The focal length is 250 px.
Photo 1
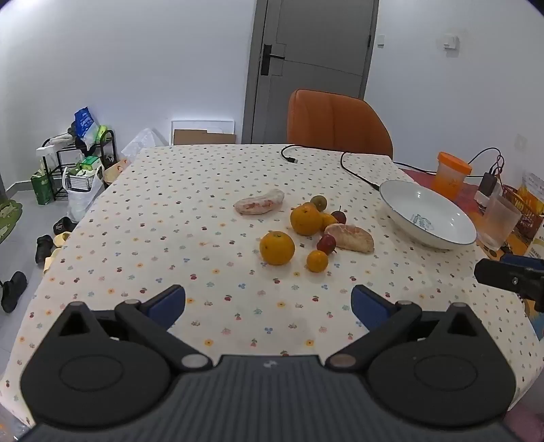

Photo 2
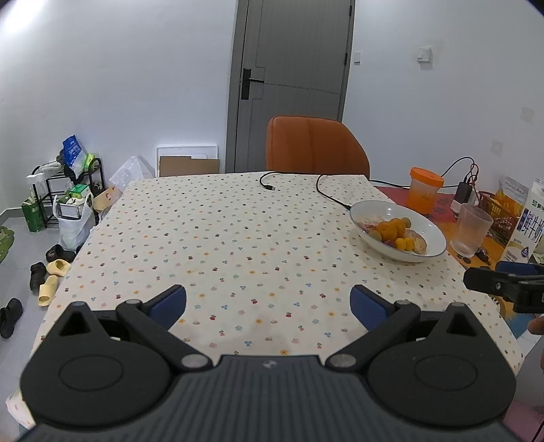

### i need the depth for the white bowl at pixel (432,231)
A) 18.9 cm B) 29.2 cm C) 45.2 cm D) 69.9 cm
C) 45.2 cm

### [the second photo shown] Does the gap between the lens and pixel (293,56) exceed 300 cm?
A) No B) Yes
A) No

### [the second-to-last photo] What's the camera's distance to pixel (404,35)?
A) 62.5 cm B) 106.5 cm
B) 106.5 cm

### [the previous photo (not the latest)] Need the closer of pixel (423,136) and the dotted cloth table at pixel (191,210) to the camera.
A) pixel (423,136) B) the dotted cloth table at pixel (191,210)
B) the dotted cloth table at pixel (191,210)

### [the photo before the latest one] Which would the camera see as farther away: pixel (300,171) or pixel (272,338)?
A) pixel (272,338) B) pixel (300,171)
B) pixel (300,171)

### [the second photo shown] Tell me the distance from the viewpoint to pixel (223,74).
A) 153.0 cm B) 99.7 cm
A) 153.0 cm

